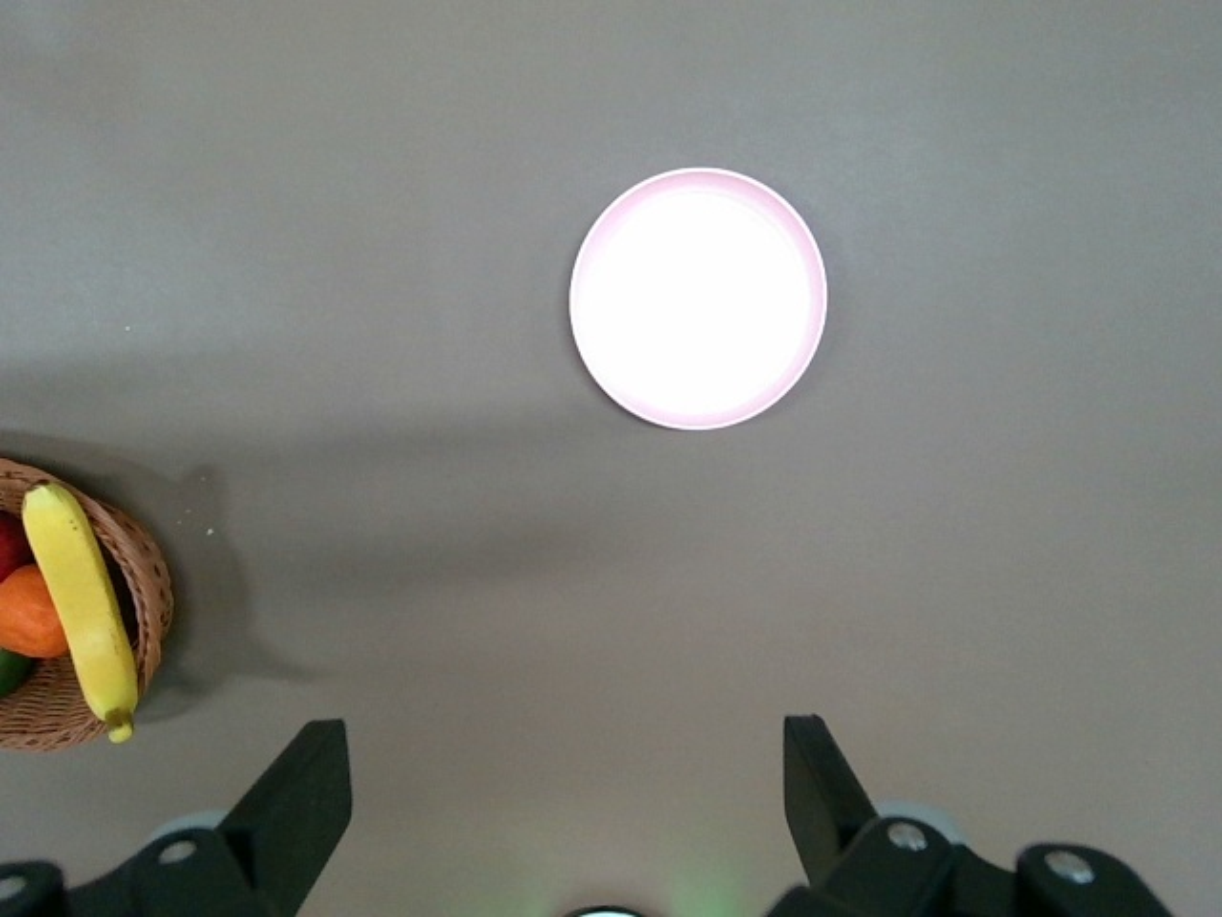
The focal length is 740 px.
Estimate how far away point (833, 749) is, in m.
0.13
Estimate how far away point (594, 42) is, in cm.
55.0
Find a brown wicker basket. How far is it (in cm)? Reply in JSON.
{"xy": [44, 715], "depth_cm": 61.6}
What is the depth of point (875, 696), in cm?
64.8
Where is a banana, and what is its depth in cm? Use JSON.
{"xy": [58, 526], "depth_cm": 54.1}
